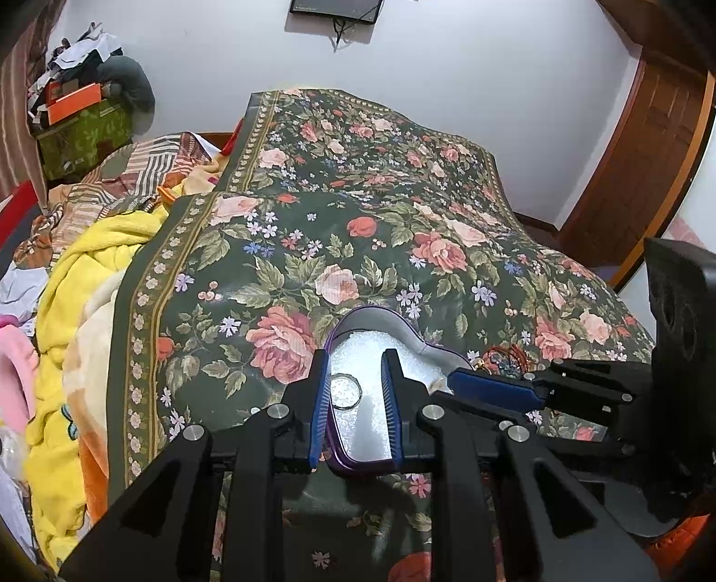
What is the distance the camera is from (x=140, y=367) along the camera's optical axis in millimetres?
154

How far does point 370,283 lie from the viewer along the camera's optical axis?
230 mm

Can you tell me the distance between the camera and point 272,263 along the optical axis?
0.225m

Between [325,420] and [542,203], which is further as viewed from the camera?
[542,203]

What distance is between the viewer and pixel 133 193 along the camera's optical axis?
1.873 feet

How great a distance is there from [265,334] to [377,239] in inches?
5.25

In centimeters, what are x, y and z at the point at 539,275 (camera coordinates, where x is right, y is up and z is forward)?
(21.8, 1.8, 28.7)

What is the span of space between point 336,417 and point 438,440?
0.269 ft

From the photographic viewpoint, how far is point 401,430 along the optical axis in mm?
74

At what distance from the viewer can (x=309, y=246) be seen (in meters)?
0.244

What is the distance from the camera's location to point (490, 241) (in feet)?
1.009

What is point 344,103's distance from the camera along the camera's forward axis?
0.641 meters

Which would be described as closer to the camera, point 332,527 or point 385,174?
point 332,527

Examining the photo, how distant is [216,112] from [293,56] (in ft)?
1.621

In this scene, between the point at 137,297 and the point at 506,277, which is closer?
the point at 137,297

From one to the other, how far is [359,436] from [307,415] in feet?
0.221

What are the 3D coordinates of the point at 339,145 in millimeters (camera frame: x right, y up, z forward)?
(-43, 327, 577)

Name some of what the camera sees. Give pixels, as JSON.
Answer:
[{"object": "silver ring", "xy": [344, 391]}]
